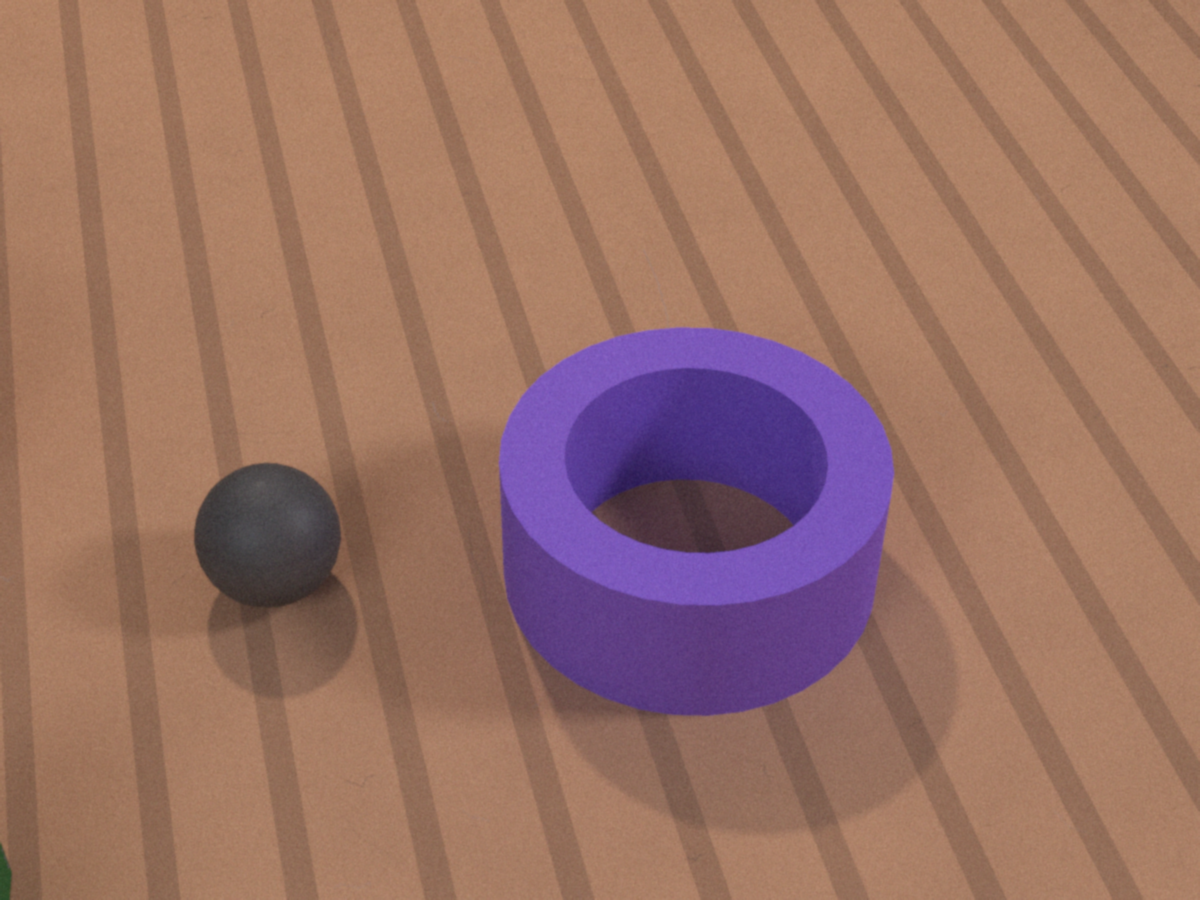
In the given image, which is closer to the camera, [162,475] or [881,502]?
[881,502]

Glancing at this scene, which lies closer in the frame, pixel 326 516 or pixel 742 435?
pixel 326 516

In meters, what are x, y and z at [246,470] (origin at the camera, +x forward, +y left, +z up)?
(0.550, 0.103, -0.006)

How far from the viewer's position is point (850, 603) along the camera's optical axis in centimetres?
53.5

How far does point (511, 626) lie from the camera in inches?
22.10

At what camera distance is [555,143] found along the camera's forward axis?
29.00 inches

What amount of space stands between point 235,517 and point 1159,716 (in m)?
0.269

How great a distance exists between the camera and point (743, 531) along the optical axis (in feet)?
1.935

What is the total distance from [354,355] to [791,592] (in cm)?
20.6

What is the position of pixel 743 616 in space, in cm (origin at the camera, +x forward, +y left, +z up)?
(51.0, -3.9, -4.5)

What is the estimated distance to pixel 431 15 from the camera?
80.2cm

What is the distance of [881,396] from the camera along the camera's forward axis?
0.635 metres

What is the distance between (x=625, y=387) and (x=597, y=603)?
0.268ft

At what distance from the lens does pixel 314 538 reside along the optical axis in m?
0.543

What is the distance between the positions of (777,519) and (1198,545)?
5.14 inches

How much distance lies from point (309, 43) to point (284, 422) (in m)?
0.229

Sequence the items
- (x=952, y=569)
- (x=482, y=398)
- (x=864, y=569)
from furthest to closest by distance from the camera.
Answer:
(x=482, y=398) → (x=952, y=569) → (x=864, y=569)

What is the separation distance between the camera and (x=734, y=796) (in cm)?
51.9

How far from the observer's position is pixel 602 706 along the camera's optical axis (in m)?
0.540

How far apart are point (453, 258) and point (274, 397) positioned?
9.3 centimetres

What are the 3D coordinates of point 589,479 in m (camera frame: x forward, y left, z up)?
(0.584, 0.003, -0.009)

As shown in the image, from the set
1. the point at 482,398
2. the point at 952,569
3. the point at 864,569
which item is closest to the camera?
the point at 864,569

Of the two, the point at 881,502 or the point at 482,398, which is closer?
the point at 881,502
